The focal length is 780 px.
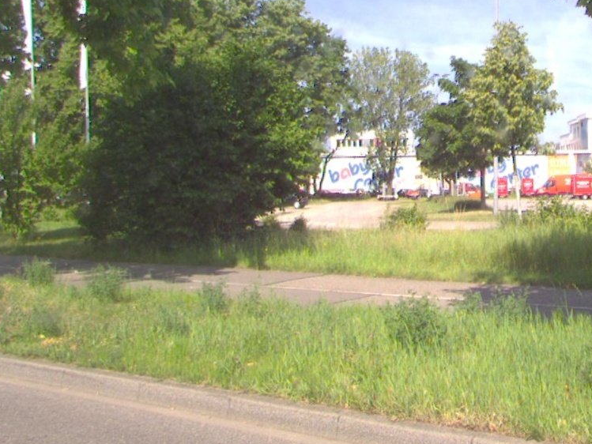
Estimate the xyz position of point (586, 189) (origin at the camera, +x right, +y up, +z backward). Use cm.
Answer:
(2914, 313, -7456)

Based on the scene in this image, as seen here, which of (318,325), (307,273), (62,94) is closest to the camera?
(318,325)

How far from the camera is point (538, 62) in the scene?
883 inches

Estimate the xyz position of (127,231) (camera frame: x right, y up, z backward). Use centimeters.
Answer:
(-435, -24, -2181)

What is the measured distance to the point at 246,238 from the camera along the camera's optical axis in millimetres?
18954

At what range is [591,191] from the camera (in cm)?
7449

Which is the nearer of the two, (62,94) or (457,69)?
(457,69)

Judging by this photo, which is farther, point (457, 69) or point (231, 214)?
point (457, 69)

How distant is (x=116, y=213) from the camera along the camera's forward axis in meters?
21.8

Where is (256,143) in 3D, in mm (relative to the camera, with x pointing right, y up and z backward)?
(-905, 1848, -19442)

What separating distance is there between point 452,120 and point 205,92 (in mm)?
21748

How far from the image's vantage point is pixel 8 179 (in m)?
26.1

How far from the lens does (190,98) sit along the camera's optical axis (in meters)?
18.9

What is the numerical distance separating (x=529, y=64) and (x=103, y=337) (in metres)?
17.9

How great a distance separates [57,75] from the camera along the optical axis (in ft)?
203

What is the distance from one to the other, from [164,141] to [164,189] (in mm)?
1797

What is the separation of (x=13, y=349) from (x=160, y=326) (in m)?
1.35

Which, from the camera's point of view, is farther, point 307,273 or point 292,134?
point 292,134

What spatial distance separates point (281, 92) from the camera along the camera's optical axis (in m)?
20.1

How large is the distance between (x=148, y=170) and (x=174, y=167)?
1.00 metres

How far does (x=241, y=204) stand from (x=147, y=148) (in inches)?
98.9

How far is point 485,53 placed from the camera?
2311cm

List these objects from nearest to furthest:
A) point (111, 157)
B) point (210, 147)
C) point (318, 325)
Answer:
1. point (318, 325)
2. point (210, 147)
3. point (111, 157)
